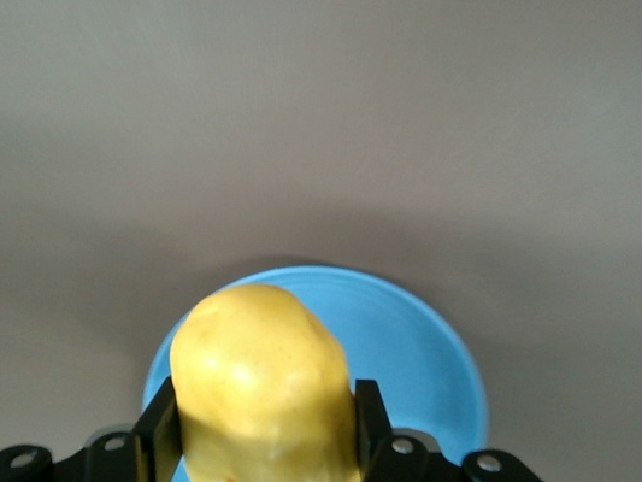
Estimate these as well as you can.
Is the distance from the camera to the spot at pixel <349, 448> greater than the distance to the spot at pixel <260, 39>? No
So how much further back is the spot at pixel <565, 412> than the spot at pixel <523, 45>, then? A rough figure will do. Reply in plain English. It's 5 cm deeper.
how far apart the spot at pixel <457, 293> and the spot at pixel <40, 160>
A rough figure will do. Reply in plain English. Best guess: 25 cm.
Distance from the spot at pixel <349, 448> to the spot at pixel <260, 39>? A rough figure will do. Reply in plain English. Just about 20 cm.
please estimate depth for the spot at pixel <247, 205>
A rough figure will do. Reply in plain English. Maybe 27 cm.
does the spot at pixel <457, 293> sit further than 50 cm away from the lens No
